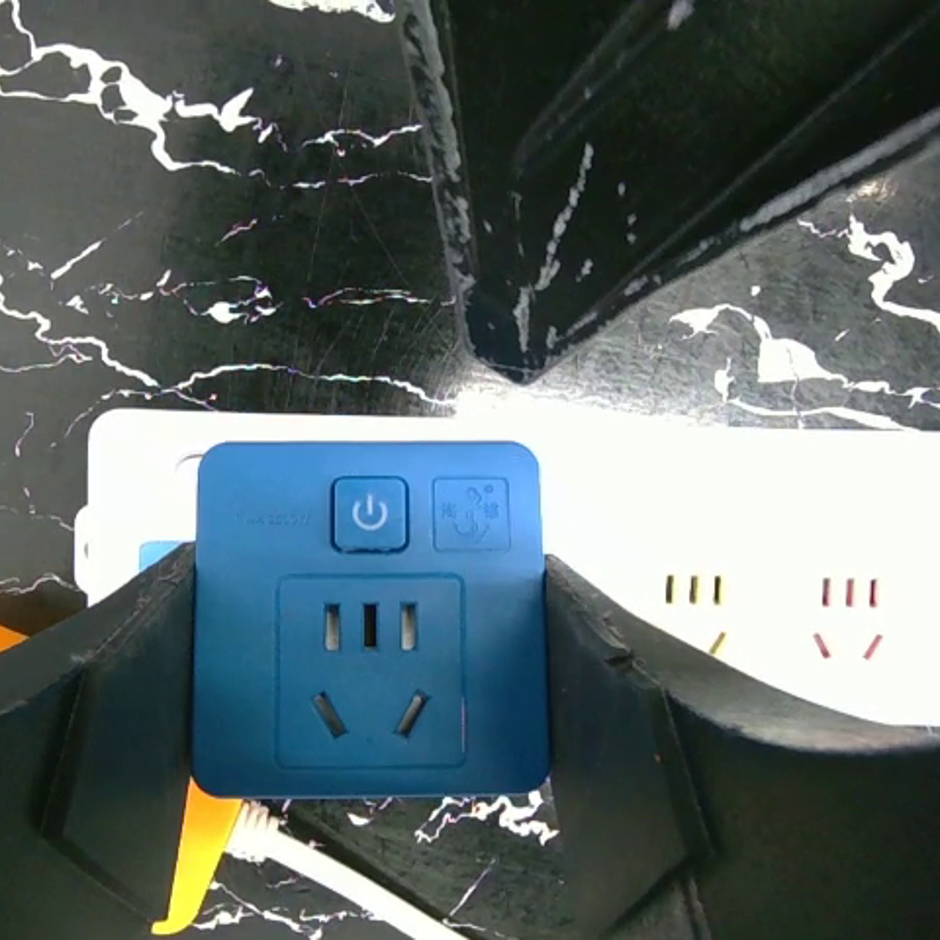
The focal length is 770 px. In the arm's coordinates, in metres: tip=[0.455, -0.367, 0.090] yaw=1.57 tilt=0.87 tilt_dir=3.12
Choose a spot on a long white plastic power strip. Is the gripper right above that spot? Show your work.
Long white plastic power strip: at (833, 563)
Spot straight below the gripper: (374, 576)
Gap right in the image ≈ 0.120 m
Gap up in the image ≈ -0.002 m
Image right, in the arm's axes = (cos(yaw), sin(yaw)) = (cos(1.57), sin(1.57)) = (0.001, 1.000)
Image up, in the arm's axes = (-sin(yaw), cos(yaw)) = (-1.000, 0.001)
Move = gap right × image right + gap up × image up = 0.120 × (0.001, 1.000) + (-0.002) × (-1.000, 0.001) = (0.002, 0.120) m
Goal = tip + move = (0.455, -0.367) + (0.002, 0.120) = (0.457, -0.247) m
Distance to move = √(0.002² + 0.120²) = 0.120 m
Lined up (within 0.02 m)? 0.120 ≥ 0.02, so no
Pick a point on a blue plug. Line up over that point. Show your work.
Blue plug: at (371, 645)
Spot straight below the gripper: (374, 576)
Gap right in the image ≈ -0.001 m
Gap up in the image ≈ -0.009 m
Image right, in the arm's axes = (cos(yaw), sin(yaw)) = (cos(1.57), sin(1.57)) = (0.001, 1.000)
Image up, in the arm's axes = (-sin(yaw), cos(yaw)) = (-1.000, 0.001)
Move = gap right × image right + gap up × image up = -0.001 × (0.001, 1.000) + (-0.009) × (-1.000, 0.001) = (0.009, -0.001) m
Goal = tip + move = (0.455, -0.367) + (0.009, -0.001) = (0.464, -0.368) m
Distance to move = √(0.009² + (-0.001)²) = 0.009 m
Lined up already (within 0.02 m)? 0.009 < 0.02, so yes
